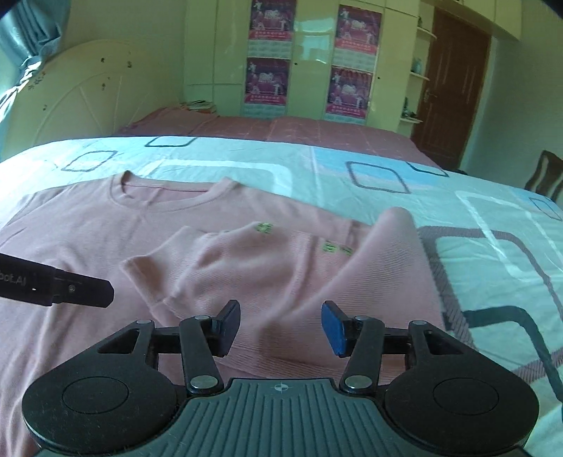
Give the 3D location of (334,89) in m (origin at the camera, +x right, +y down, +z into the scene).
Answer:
(0.475, -1.384, 2.049)

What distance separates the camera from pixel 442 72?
2.087 m

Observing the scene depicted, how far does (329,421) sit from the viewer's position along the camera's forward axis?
0.045m

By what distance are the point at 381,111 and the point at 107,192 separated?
2464 mm

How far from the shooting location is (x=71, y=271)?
201 mm

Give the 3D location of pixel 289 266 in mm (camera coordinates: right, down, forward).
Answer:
(7, 22, 238)

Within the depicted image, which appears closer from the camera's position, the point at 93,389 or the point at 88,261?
the point at 93,389

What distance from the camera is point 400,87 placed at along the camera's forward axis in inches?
76.86

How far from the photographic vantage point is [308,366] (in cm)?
16.4

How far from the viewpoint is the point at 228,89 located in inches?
82.91

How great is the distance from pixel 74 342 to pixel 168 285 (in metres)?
0.098

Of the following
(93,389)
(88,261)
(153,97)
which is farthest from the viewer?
(153,97)

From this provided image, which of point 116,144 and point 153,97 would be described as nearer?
point 116,144

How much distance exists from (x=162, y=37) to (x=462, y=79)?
3.137m

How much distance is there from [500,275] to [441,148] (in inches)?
125.49

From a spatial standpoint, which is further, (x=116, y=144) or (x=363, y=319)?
(x=116, y=144)

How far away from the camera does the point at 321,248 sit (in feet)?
0.845

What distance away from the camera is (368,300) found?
0.641 ft

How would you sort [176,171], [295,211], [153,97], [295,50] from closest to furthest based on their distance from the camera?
[295,211] → [176,171] → [153,97] → [295,50]

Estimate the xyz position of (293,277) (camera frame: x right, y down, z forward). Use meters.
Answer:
(0.010, 0.030, 0.228)

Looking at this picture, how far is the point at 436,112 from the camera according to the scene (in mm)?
2403

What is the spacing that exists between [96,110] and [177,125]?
22.14 inches

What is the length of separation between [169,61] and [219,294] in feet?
7.591
